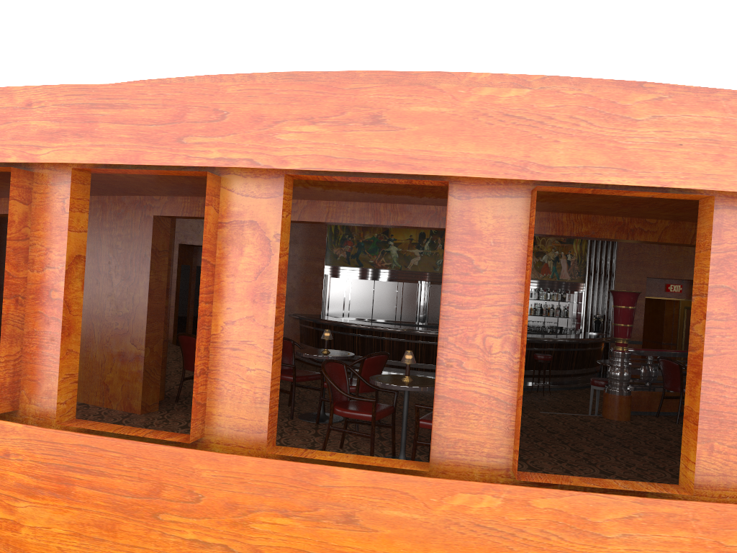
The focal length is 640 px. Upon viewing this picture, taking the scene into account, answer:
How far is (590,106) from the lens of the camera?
9.93 feet

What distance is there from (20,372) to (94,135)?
152cm

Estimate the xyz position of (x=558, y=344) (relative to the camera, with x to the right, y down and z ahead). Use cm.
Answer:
(382, 119, 1280)

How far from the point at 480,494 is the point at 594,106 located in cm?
193

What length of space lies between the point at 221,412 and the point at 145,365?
342cm

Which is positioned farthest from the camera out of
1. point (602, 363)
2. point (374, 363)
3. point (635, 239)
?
point (602, 363)

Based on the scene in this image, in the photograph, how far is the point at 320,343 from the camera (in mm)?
13841

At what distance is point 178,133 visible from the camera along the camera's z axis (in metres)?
3.34

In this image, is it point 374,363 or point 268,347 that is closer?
point 268,347

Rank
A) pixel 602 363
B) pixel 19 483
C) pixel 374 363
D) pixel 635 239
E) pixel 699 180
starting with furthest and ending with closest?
pixel 602 363 → pixel 374 363 → pixel 635 239 → pixel 19 483 → pixel 699 180

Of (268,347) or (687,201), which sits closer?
(268,347)

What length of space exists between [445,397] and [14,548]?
101 inches

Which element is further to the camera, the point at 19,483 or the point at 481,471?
the point at 19,483

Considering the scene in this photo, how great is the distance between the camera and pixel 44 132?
3.55m

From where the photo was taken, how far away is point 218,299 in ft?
11.5

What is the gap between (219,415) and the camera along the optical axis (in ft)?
11.5

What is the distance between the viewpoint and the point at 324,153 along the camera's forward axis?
10.4ft

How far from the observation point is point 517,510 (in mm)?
3059

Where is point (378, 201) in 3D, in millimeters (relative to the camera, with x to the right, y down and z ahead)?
(94, -754, 5770)

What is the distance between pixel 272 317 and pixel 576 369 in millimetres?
11044

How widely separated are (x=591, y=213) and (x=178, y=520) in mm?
4129

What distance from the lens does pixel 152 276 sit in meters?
6.59

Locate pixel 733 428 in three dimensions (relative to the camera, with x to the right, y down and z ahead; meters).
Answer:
(1.84, 0.72, 3.21)
